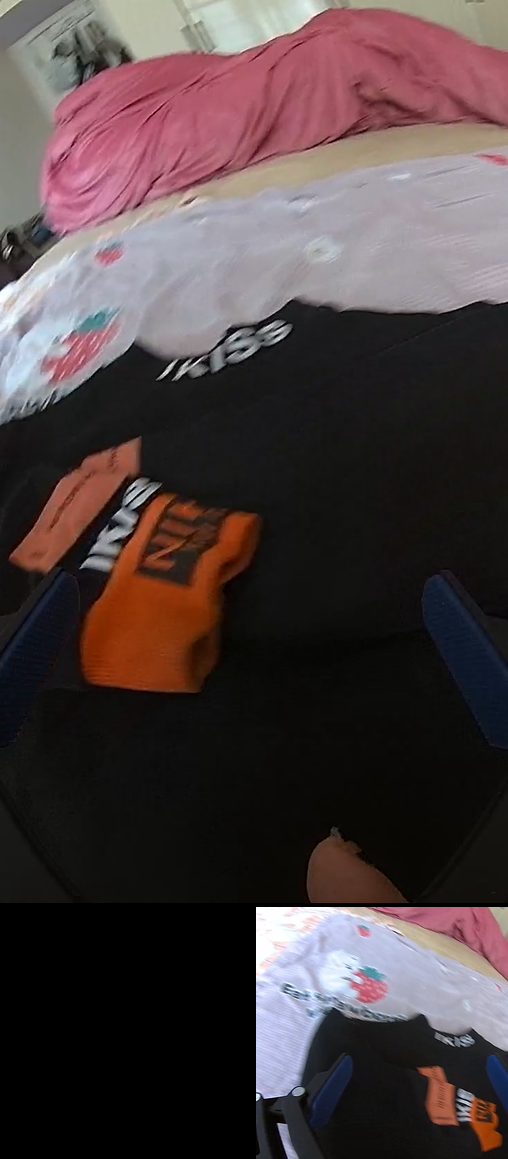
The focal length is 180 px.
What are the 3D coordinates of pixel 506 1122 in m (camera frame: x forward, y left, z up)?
(0.198, -0.183, -0.152)

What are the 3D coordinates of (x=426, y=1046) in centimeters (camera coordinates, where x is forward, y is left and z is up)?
(27.7, -7.2, -2.2)

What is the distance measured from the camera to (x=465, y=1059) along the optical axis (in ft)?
0.933

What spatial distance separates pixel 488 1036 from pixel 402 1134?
31.7cm

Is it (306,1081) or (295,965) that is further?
(295,965)

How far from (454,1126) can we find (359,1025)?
0.189 m

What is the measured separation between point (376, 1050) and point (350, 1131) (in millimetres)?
114

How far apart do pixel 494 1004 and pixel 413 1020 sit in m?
0.363

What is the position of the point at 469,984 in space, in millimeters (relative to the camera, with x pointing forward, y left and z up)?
(514, -289, 161)

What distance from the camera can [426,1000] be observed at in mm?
373

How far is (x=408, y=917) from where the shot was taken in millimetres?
867

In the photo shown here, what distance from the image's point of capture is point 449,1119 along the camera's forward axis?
19.0 cm

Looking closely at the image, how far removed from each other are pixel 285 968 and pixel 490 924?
1.270 meters

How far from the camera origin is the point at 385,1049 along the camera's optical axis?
0.244 metres

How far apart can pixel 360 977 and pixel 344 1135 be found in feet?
0.958

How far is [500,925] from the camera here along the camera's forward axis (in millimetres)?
1910

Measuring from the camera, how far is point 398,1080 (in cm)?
21.3

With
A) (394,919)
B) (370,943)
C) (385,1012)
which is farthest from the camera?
(394,919)

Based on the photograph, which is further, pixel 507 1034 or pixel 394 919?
pixel 394 919

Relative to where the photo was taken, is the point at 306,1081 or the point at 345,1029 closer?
the point at 306,1081

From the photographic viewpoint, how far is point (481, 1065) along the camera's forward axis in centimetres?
28.4

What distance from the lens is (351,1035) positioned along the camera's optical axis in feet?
0.763

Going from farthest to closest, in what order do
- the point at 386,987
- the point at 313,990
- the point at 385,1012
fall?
the point at 386,987 → the point at 385,1012 → the point at 313,990
